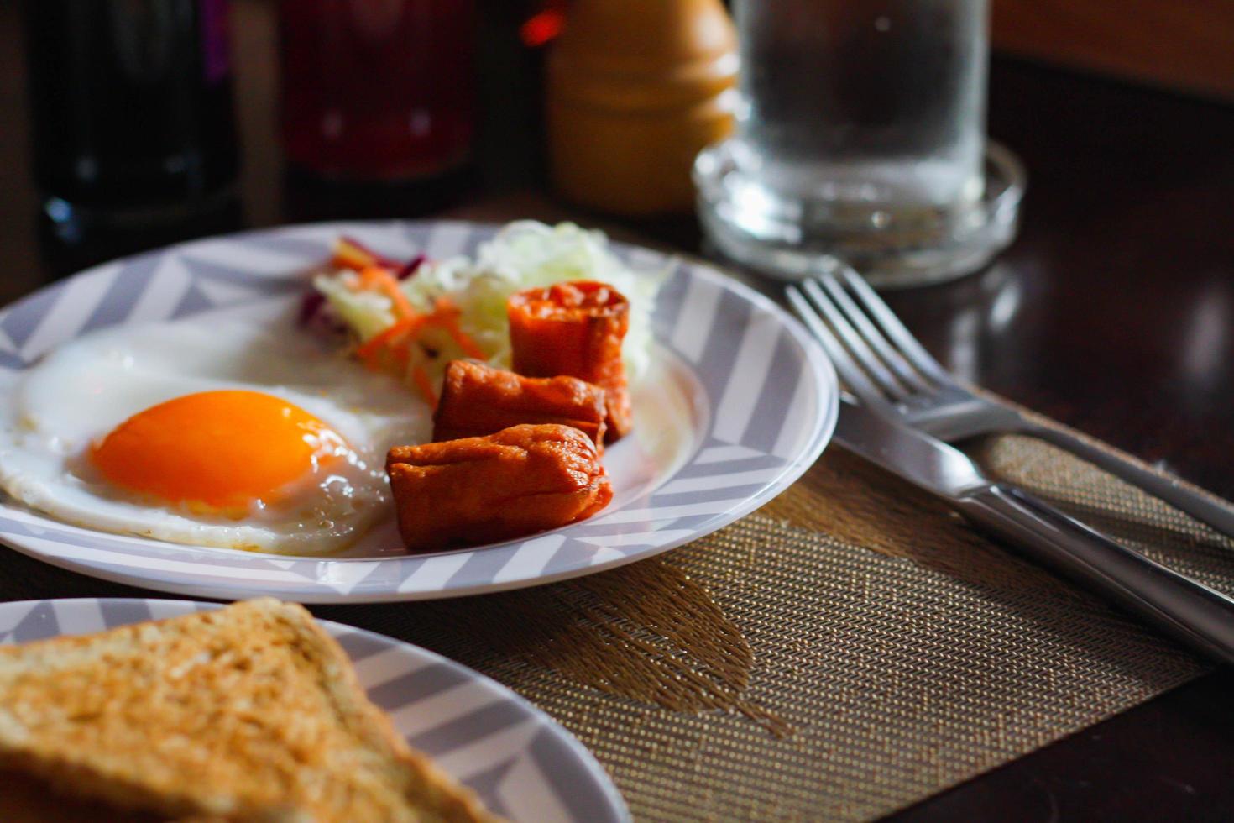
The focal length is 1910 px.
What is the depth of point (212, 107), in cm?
53.0
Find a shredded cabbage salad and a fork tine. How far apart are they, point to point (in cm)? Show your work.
Shredded cabbage salad: at (474, 297), depth: about 44.9 cm
Fork tine: at (853, 341), depth: about 45.1 cm
Difference across the image: about 9.0 cm
Depth difference = 45.1 - 44.9 = 0.2 cm
Total distance = sqrt(difference across the image^2 + depth difference^2) = sqrt(9.0^2 + 0.2^2) = 9.0 cm
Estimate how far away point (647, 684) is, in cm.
34.8
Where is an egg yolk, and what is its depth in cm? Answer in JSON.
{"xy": [216, 451], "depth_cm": 38.5}
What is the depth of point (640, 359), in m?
0.439
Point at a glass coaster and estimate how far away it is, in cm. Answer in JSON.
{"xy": [854, 228], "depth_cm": 50.5}
